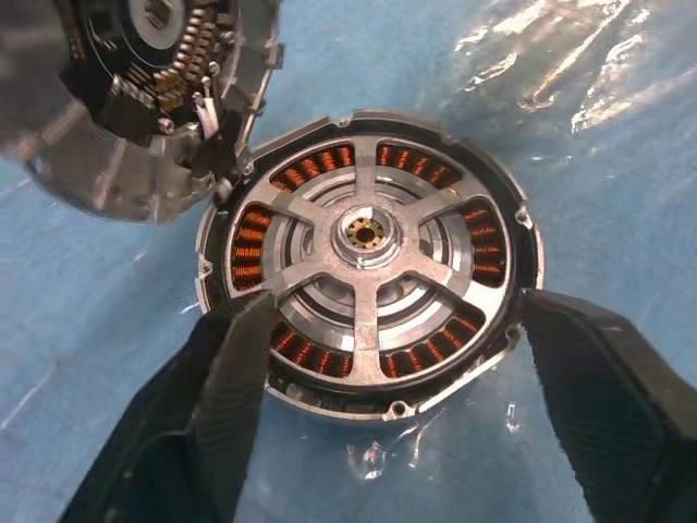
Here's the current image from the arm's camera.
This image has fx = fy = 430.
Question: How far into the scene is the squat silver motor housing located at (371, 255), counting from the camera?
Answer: Looks like 11.8 centimetres.

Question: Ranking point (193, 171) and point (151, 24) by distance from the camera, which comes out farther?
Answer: Point (193, 171) is the farther one.

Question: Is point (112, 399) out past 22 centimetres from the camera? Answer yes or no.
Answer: no

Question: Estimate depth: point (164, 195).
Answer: 10.8 centimetres from the camera.

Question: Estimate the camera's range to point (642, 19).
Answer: Point (642, 19) sits about 21.1 centimetres away.

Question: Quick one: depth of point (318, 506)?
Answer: Roughly 12.4 centimetres.

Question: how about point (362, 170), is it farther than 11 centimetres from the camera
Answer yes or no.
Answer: yes

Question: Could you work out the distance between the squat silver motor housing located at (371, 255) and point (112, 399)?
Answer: That's roughly 9.6 centimetres.

